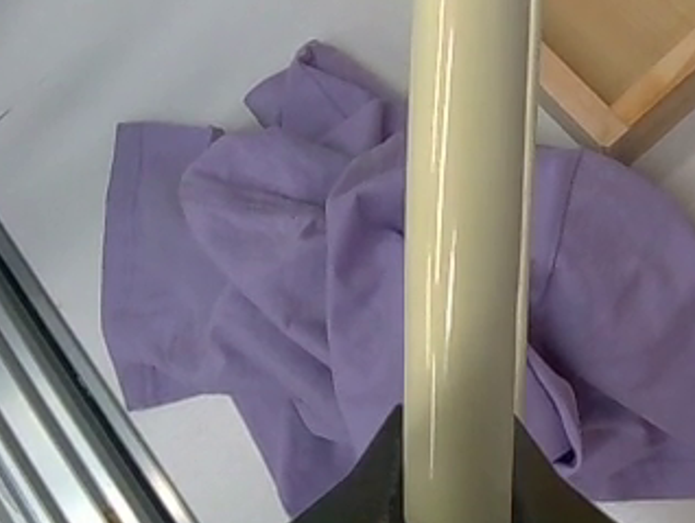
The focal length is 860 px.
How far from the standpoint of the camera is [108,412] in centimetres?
54.4

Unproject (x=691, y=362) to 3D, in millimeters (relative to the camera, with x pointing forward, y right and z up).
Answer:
(367, 155, -45)

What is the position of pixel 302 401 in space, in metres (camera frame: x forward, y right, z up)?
(0.429, -0.021, -0.070)

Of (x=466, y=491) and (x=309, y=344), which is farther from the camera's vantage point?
(x=309, y=344)

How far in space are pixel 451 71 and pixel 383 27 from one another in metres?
0.455

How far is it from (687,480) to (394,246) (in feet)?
0.612

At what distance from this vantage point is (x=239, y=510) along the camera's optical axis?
49.6 cm

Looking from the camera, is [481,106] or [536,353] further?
[536,353]

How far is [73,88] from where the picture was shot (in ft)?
1.963

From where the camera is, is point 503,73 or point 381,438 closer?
point 503,73

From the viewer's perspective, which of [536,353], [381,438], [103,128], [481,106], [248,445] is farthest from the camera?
[103,128]

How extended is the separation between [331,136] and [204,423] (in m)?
0.184

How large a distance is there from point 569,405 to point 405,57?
24.8 centimetres

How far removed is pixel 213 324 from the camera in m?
0.434

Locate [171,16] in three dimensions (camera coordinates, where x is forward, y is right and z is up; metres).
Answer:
(0.579, -0.111, 0.157)

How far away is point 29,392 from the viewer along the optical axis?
56.8 centimetres

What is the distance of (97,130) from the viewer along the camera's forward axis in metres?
0.584

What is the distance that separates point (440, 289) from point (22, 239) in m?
0.553

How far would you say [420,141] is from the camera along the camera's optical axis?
0.084 metres

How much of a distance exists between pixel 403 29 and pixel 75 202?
0.783 ft

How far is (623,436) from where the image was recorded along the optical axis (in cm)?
38.9

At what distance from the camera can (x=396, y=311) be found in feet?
1.229

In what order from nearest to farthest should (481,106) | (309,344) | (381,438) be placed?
1. (481,106)
2. (381,438)
3. (309,344)
